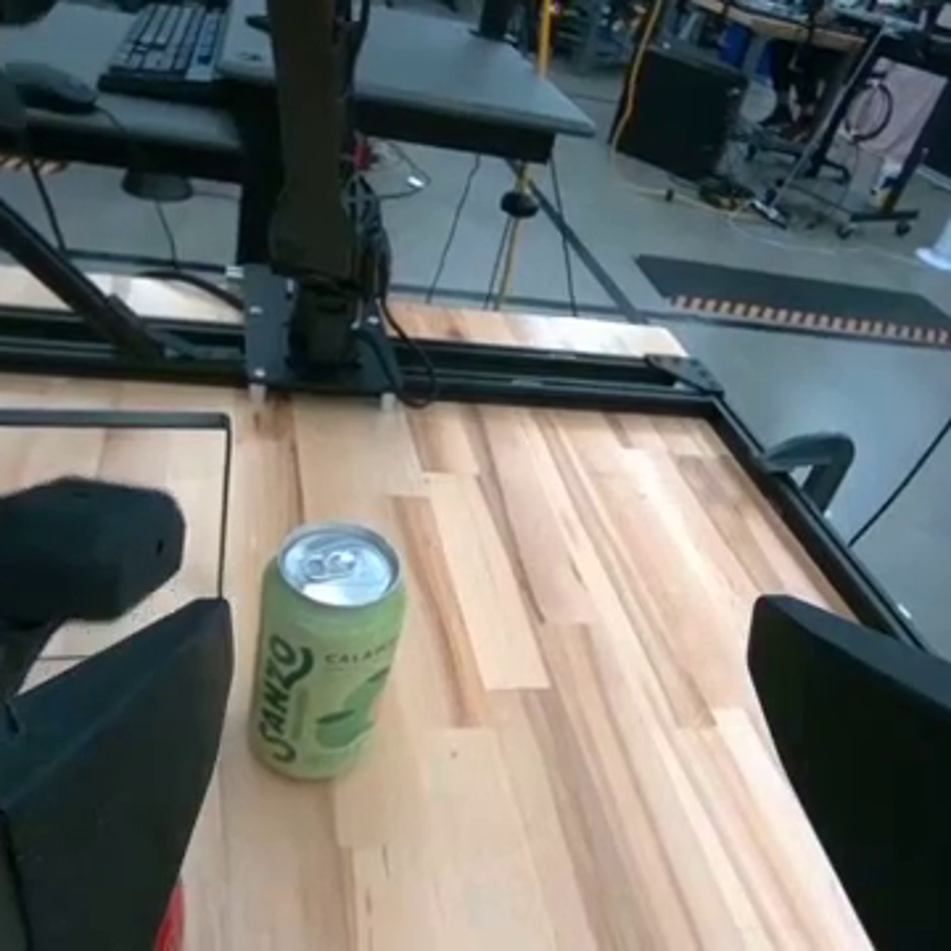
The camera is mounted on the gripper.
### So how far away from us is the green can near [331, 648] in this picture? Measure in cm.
36

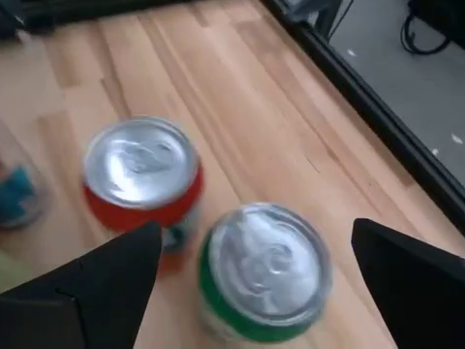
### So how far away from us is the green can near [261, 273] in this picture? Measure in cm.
13

